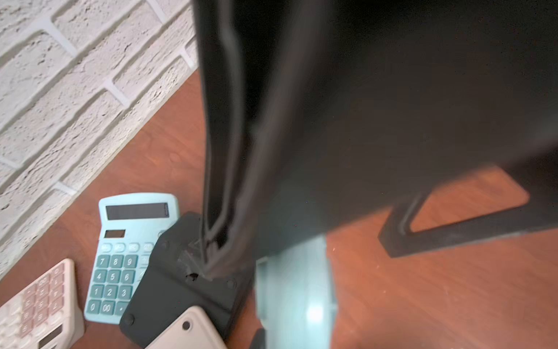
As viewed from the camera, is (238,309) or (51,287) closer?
(238,309)

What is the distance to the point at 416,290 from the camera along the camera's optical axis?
22.8 cm

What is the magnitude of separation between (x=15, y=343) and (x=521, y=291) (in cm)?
56.1

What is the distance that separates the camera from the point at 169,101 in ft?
1.499

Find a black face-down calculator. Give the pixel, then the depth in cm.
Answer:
(177, 290), 25.8 cm

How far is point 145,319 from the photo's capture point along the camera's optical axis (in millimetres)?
256

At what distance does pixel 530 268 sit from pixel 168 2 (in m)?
0.588

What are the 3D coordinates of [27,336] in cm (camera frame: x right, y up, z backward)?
(-30.8, -18.5, -29.4)

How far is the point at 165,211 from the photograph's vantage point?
308 millimetres

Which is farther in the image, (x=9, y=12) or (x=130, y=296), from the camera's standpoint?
(x=9, y=12)

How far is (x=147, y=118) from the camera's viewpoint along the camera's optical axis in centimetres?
46.9

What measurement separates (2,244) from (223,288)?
432 millimetres

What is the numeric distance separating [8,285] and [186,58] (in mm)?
447

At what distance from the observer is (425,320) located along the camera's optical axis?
21.5 cm

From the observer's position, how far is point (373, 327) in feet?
0.731

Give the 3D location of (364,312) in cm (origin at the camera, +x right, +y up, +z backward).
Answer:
(8.4, -12.9, -23.0)

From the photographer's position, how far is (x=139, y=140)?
1.423 ft

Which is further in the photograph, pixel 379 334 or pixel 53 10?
pixel 53 10
